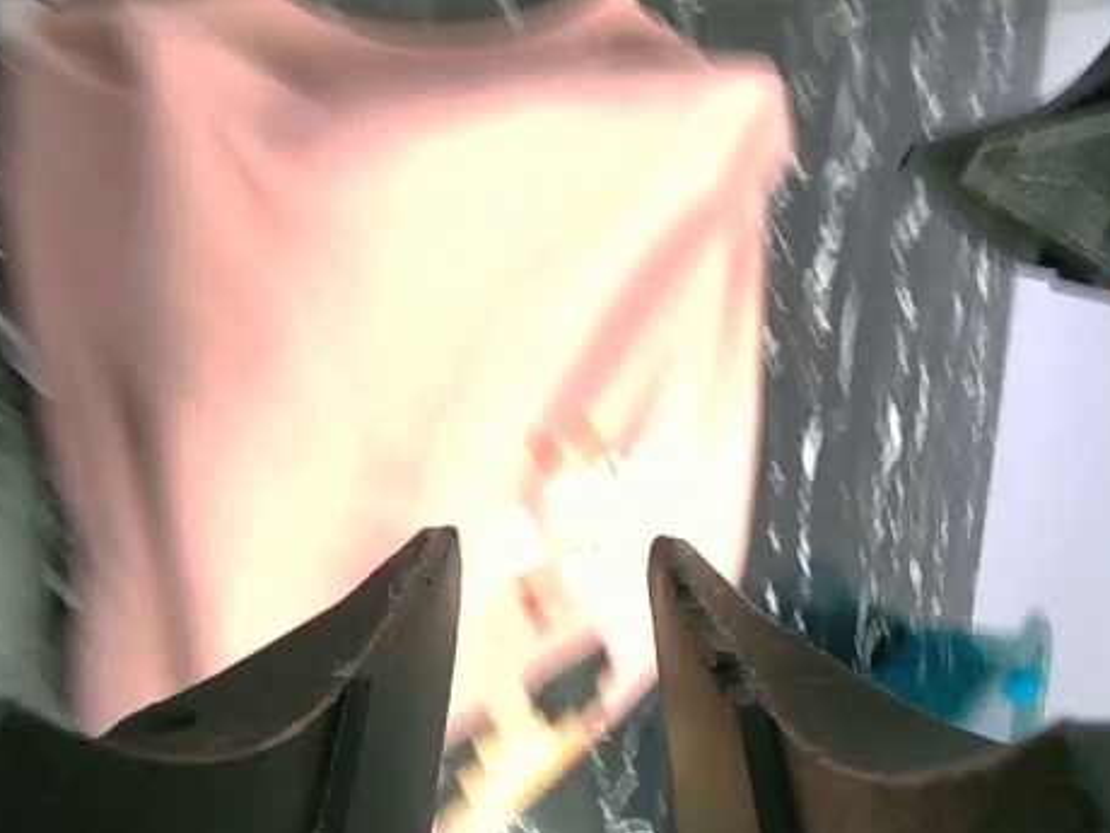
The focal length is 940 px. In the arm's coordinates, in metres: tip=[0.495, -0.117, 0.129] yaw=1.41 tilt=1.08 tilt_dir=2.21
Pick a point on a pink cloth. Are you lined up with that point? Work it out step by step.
Pink cloth: pixel (351, 278)
Spot straight below the gripper: (257, 477)
Error right in the image ≈ 0.025 m
Error up in the image ≈ 0.040 m
Image right, in the arm's axes = (cos(yaw), sin(yaw)) = (cos(1.41), sin(1.41)) = (0.160, 0.987)
Image up, in the arm's axes = (-sin(yaw), cos(yaw)) = (-0.987, 0.160)
Move = error right · image right + error up · image up = 0.025 · (0.160, 0.987) + 0.040 · (-0.987, 0.160) = (-0.035, 0.031) m
Goal = tip + move = (0.495, -0.117) + (-0.035, 0.031) = (0.460, -0.086) m
Length of the move = √((-0.035)² + 0.031²) = 0.047 m
Lined up (within 0.02 m)? 0.047 ≥ 0.02, so no
